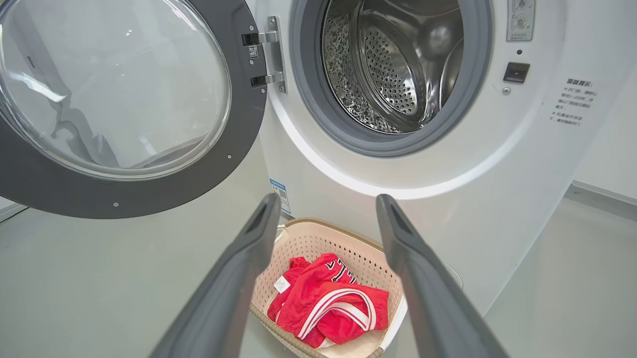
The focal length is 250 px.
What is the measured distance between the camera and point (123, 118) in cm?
33.8

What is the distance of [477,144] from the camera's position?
0.334 m

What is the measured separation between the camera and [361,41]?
2.434 ft

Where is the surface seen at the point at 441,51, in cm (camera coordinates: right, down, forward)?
(30.8, -36.5, 60.0)

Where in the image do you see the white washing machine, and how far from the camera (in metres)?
[497,164], 0.313 metres

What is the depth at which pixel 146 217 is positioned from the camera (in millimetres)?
807

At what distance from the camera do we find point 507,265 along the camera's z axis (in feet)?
1.235

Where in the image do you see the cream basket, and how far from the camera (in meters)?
(303, 233), 0.552 meters

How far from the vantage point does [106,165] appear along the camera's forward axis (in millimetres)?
349

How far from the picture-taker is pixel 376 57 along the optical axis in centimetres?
74.2

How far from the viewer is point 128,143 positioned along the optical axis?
355 mm

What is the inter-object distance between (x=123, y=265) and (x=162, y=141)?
0.479 m

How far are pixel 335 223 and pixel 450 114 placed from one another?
0.342 metres

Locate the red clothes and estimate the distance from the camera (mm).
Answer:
(328, 304), 449 mm

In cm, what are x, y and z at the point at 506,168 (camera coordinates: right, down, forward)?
(24.4, -3.7, 30.9)

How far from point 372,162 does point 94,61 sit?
0.432 m

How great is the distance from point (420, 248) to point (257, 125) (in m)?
0.471

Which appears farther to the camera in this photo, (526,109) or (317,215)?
(317,215)

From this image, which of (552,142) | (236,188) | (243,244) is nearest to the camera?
(243,244)

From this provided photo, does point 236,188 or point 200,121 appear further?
point 236,188
